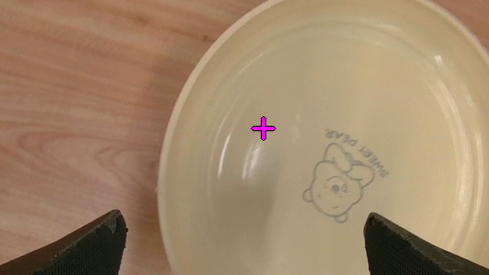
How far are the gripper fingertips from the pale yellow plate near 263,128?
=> 87 mm
